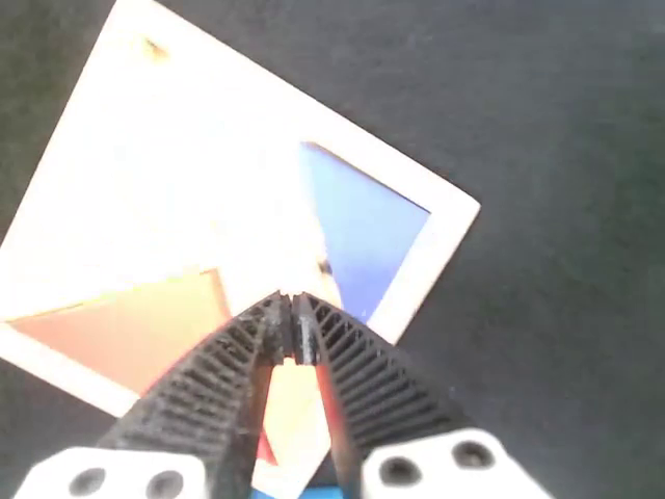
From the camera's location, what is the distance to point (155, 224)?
153mm

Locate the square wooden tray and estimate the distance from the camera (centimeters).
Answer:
[452, 212], 15.1 centimeters

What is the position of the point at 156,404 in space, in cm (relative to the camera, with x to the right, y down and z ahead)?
(-3.1, 3.0, 8.8)

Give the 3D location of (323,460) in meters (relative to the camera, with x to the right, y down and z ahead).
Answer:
(-0.001, 0.078, 0.170)

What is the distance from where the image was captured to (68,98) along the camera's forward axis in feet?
0.484

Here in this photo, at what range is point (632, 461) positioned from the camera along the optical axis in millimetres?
174

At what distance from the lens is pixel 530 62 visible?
150 millimetres

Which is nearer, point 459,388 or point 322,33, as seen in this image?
point 322,33

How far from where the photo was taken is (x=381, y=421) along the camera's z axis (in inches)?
3.39

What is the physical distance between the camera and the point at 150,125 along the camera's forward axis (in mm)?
148

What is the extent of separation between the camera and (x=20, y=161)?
150 mm

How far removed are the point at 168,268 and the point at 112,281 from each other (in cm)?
1.9

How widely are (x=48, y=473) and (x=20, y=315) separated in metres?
0.103

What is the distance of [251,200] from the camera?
153 millimetres

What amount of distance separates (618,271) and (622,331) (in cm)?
2.2

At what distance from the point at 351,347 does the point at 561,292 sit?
0.308 feet
